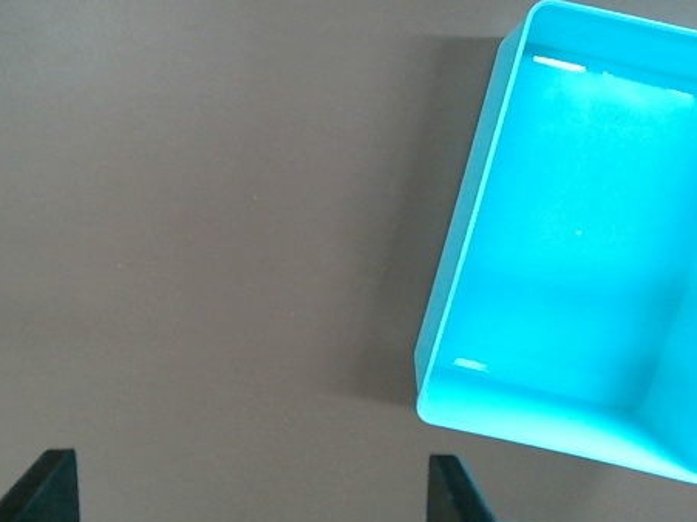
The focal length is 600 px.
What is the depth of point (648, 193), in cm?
52.2
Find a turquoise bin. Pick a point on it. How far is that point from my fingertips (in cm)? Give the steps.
Where the fingertips would meet: at (258, 467), depth ≈ 16.4 cm
Turquoise bin: at (605, 315), depth ≈ 54.6 cm
Forward = object depth − fingertip depth = 54.6 − 16.4 = 38.2 cm
Right of the fingertips ≈ 29.3 cm
Down from the fingertips ≈ 0.1 cm
Straight-line distance = √(forward² + right² + down²) = √(38.2² + 29.3² + 0.1²) = 48.1 cm
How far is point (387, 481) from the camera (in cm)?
59.0
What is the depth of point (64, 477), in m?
0.14
